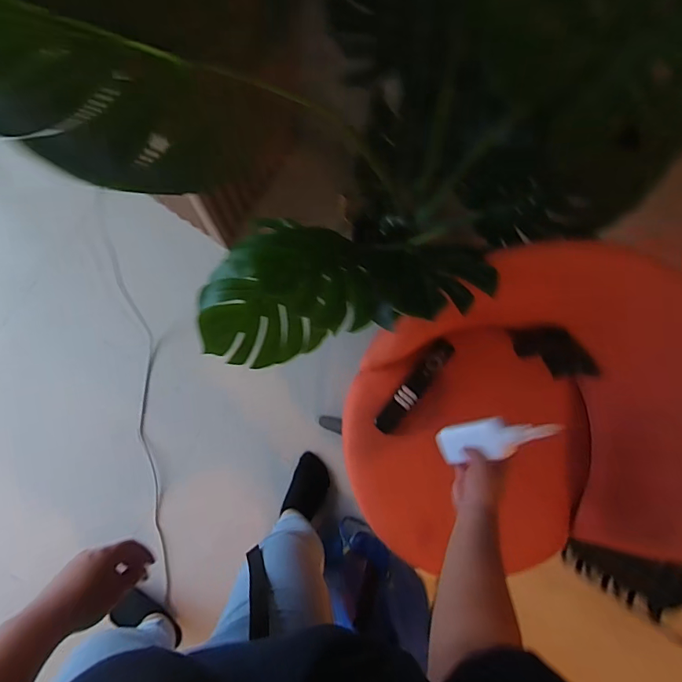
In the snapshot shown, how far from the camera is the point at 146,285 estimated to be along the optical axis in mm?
1189

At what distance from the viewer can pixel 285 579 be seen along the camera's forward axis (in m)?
0.659

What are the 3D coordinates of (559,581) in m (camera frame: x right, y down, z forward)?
(0.589, 0.648, 1.251)

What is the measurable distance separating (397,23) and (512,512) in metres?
0.932

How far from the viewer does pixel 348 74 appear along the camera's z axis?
0.702 meters

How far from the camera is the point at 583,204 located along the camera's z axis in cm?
54.5

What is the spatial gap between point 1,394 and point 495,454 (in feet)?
4.372

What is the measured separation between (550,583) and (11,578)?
1.530 meters

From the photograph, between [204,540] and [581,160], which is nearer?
[581,160]

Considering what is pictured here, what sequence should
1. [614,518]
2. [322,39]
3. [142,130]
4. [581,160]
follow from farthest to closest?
[614,518] → [322,39] → [581,160] → [142,130]

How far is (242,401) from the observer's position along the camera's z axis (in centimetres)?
124.3

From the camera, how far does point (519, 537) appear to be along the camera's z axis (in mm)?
989

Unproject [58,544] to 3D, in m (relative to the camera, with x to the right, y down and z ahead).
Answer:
(-0.818, 0.590, 1.341)

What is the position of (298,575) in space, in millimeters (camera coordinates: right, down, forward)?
(-63, 343, 677)

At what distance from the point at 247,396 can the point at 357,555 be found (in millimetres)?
510

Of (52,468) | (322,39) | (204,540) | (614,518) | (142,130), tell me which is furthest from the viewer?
(52,468)

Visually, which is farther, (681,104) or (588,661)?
(588,661)

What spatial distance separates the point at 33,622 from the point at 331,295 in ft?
1.471

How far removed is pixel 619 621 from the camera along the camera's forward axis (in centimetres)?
113.1

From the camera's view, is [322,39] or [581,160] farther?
[322,39]

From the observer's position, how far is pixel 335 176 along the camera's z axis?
45.42 inches

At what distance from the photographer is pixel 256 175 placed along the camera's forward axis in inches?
47.48

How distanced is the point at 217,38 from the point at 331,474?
41.21 inches
